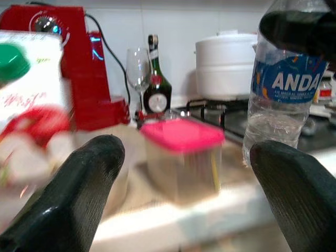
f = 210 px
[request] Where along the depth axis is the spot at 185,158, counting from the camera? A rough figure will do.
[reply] 19 centimetres
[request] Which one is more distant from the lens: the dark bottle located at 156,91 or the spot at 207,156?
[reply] the dark bottle located at 156,91
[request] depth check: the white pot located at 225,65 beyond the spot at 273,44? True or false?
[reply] true
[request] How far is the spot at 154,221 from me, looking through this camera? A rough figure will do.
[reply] 20 centimetres
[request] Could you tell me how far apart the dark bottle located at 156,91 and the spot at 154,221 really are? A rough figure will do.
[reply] 48 centimetres
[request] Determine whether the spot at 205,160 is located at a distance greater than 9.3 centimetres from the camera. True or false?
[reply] true
